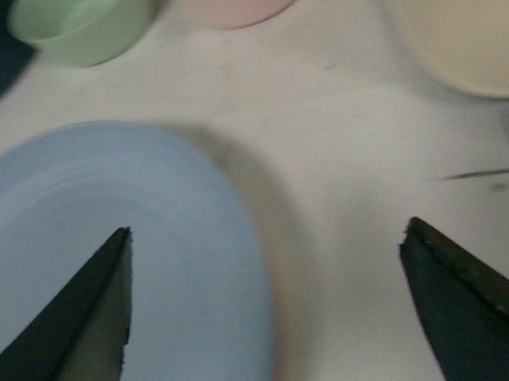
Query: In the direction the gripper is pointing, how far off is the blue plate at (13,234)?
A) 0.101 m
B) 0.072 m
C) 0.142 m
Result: C
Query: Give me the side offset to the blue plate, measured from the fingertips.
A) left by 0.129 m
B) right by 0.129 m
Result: A
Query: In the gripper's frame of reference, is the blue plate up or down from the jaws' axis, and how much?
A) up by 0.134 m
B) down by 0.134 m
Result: B
